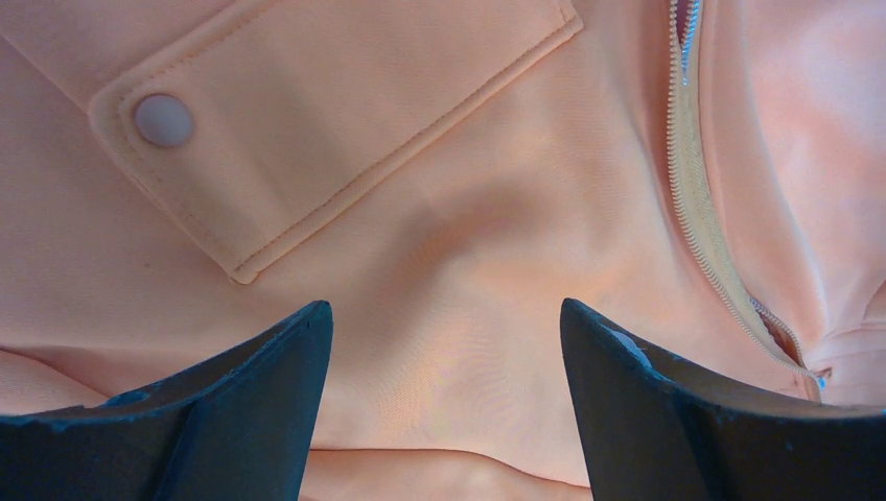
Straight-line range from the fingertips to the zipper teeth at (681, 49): 5.9 in.
